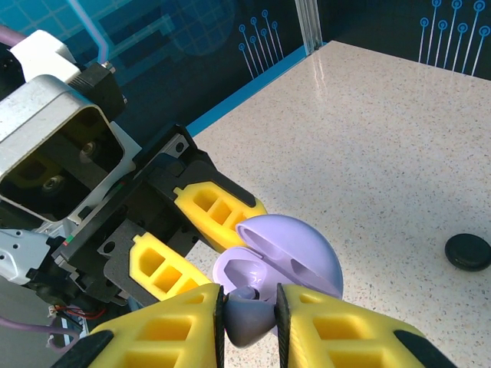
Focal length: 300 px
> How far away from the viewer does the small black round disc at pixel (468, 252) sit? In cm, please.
Around 36.7 cm.
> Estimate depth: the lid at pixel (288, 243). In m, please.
Maybe 0.109 m.
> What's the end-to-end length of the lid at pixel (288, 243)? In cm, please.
4.1 cm end to end.
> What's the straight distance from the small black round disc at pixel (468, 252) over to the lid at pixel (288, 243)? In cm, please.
roughly 37.0 cm
